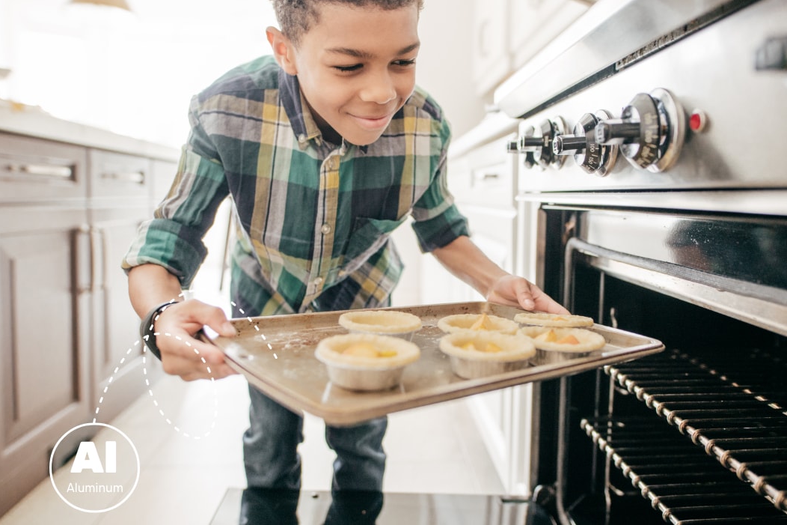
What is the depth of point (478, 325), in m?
0.727
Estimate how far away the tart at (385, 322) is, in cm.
74.3
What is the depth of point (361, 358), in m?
0.532
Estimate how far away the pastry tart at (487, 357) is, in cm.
59.5
